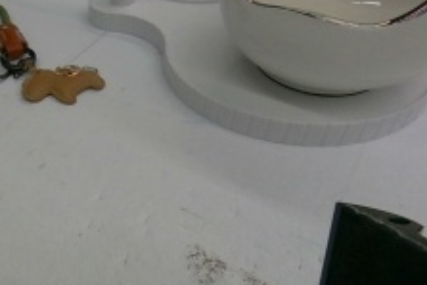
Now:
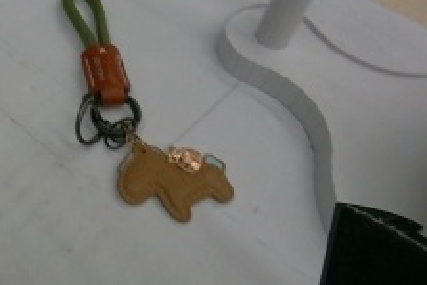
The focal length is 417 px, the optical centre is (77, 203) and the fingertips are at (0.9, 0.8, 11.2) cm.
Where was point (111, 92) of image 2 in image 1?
[13, 47]
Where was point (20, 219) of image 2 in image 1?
out of view
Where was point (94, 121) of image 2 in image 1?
[3, 63]
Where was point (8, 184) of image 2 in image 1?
out of view
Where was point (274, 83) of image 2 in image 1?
[129, 23]
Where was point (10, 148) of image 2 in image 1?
out of view
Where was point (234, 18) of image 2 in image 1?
out of view
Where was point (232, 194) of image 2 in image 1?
[104, 83]
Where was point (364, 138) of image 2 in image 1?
[188, 37]
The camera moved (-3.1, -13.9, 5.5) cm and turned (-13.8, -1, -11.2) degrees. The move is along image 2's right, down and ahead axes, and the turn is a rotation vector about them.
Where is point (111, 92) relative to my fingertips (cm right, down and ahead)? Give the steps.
In image 1: (13, 47)
Lens distortion: small
With the camera's turn undone = (13, 47) rotated by (13.8, 1, 11.2) degrees = (59, -91)
Shift in y = -91 − 92 = -183 px
Pixels from centre = -91 − 203 = -294 px
Depth = (focal length × move down − pixels from centre × move ahead) / shift = (417 × (-13.9) − (-294) × 5.5) / (-183) = (-5796.3 − (-1617)) / (-183) = -4179.3 / (-183) = 22.8 cm
Right of the camera = (x − centre x) × depth / focal length = (111 − 77) × 22.8 / 417 = 1.9 cm
Down from the camera = (y − centre y) × depth / focal length = (92 − 203) × 22.8 / 417 = -6.1 cm
Offset = (right, down, depth) − fingertips = (1.9, -6.1, 22.8) − (0.9, 0.8, 11.2) = (1.0, -6.9, 11.6) cm
Between the fingers? no
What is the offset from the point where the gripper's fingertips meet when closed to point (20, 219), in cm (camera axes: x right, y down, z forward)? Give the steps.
In image 1: out of view, so can't triangulate
Depth ≈ 20.1 cm
Right of the camera = (x − centre x) × depth / focal length = (20 − 77) × 20.1 / 417 = -2.7 cm
Down from the camera = (y − centre y) × depth / focal length = (219 − 203) × 20.1 / 417 = 0.8 cm
Offset = (right, down, depth) − fingertips = (-2.7, 0.8, 20.1) − (0.9, 0.8, 11.2) = (-3.6, 0.0, 8.9) cm
Between the fingers? no
